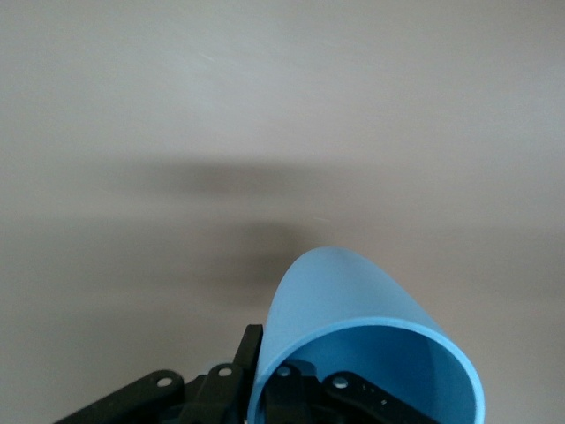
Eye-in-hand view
Is a blue cup visible? (yes/no) Yes
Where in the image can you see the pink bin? I'd need a view that shows the pink bin, and this one doesn't.
Give me the direct distance from point (387,242) to point (541,200). I need it in meters. 0.176 m
